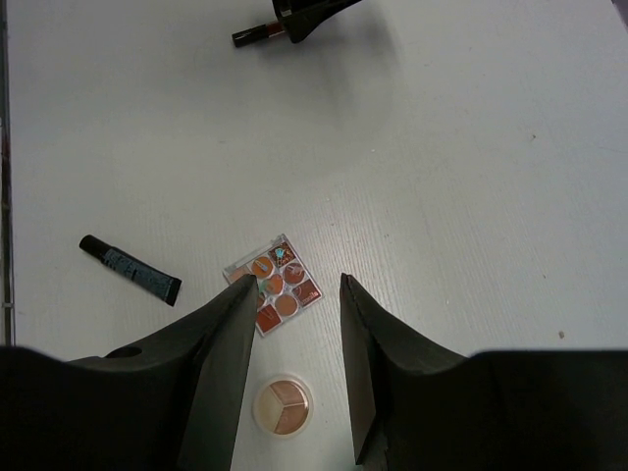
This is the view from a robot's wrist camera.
**Question:** To set a cup at the far left of the pair in the image, next to which object should it go, the round compact or the short black tube?
A) the short black tube
B) the round compact
**Answer:** A

**Question:** Looking from the camera, where would a wedge on the round compact stop it from drifting sideways into the short black tube, right or left?
A) right
B) left
**Answer:** B

**Question:** To drag a selection box from the center of the round compact to the center of the square palette in top-origin pixel coordinates, would the y displacement be negative or positive?
A) negative
B) positive
**Answer:** A

